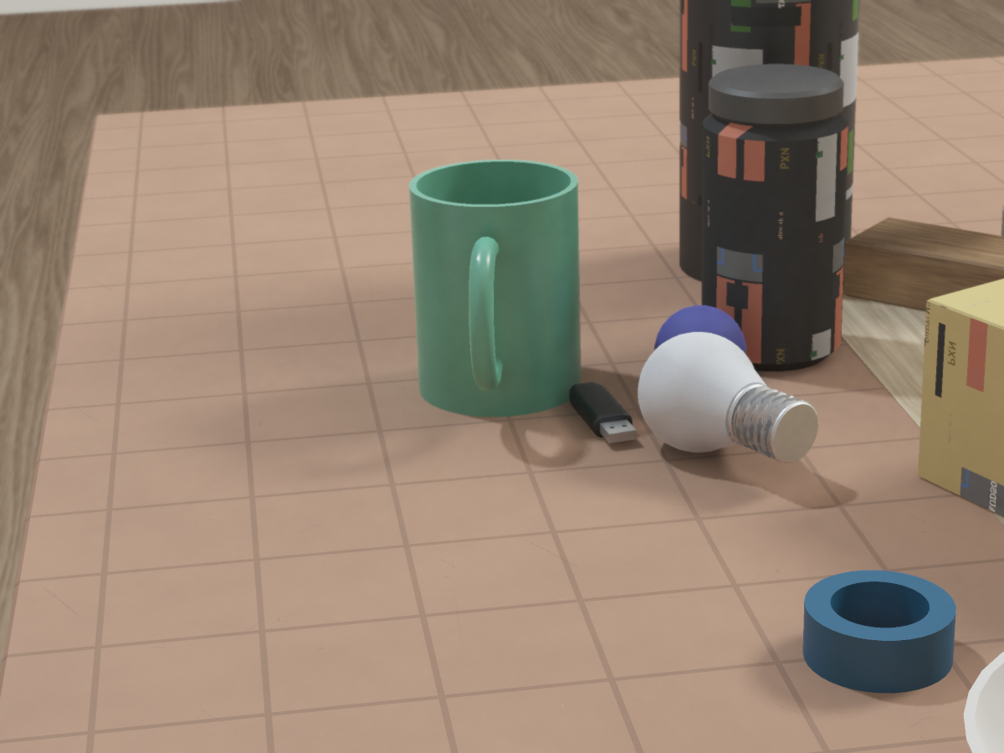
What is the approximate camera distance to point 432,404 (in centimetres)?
87.8

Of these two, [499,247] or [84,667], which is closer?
[84,667]

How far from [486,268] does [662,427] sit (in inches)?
3.75

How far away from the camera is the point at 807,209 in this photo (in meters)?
0.871

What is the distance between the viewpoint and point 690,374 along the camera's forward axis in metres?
0.795

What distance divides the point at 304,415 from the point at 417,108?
1.787 feet

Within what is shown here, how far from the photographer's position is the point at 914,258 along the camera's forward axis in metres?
0.963

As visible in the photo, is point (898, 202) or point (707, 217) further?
point (898, 202)

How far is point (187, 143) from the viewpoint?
130.8cm

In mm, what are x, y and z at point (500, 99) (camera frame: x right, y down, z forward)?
(-1, -192, 1395)

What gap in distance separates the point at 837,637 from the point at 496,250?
254 mm

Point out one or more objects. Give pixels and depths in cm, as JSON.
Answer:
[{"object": "mug", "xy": [496, 286], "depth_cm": 84.2}, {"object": "jar", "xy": [776, 210], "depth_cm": 86.9}]

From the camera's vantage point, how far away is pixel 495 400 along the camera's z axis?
86.1 cm

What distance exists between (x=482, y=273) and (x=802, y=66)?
0.194 metres

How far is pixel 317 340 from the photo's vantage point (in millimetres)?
959

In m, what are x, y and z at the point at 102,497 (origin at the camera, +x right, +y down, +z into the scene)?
(-0.159, 0.048, 0.799)

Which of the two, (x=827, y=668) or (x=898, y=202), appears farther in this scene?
(x=898, y=202)

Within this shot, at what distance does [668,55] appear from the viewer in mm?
4414
